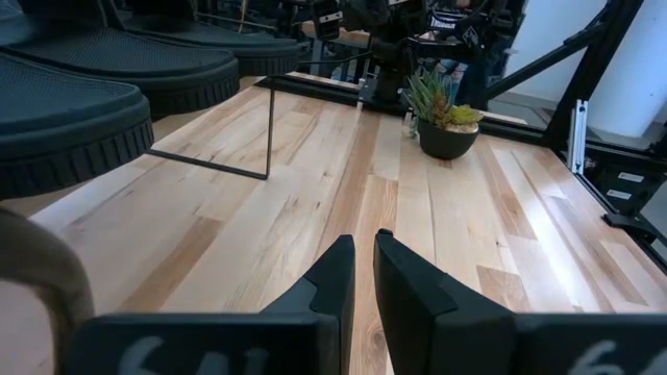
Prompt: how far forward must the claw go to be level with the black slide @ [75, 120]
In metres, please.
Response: 0.024 m

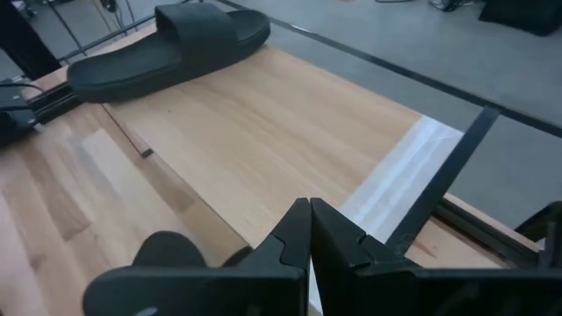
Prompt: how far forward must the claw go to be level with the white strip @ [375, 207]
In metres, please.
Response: 0.092 m

